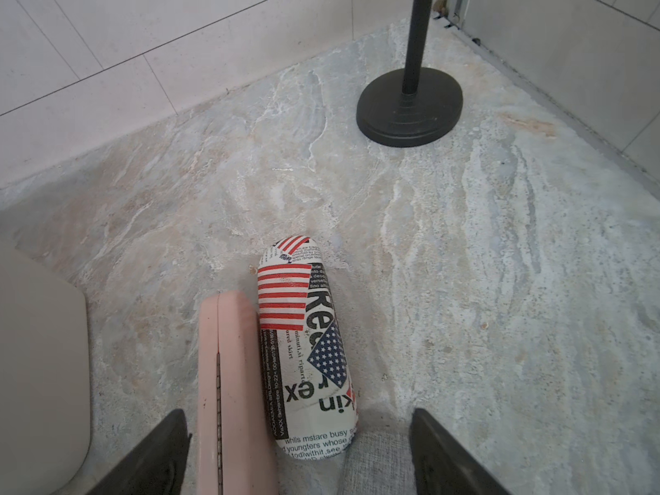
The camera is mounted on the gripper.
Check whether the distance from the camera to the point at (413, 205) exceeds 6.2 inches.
Yep

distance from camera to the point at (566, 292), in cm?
Approximately 23.7 centimetres.

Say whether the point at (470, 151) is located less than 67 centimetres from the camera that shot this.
Yep

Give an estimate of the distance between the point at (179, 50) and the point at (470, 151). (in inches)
~16.1 inches

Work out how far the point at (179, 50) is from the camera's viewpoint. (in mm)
Roughly 390 millimetres.

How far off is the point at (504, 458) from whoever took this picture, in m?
I'd say 0.187 metres.

